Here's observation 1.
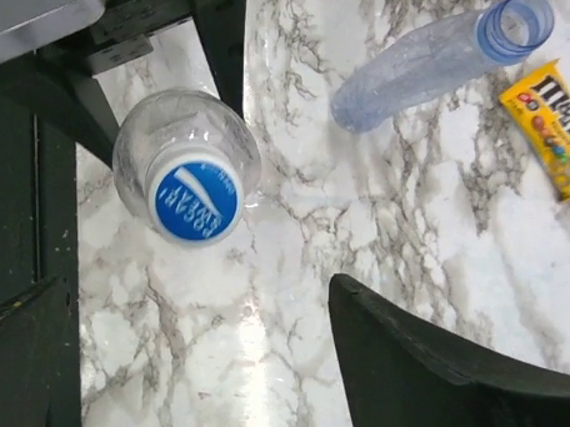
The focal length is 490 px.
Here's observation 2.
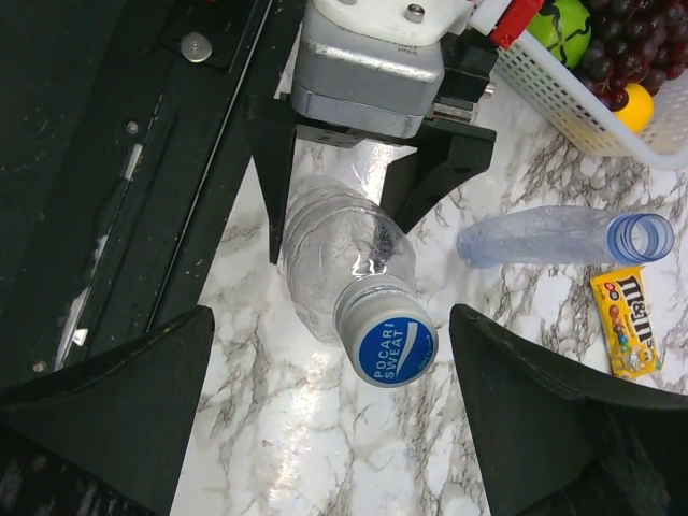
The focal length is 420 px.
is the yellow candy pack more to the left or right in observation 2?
right
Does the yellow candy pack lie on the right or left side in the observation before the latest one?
right
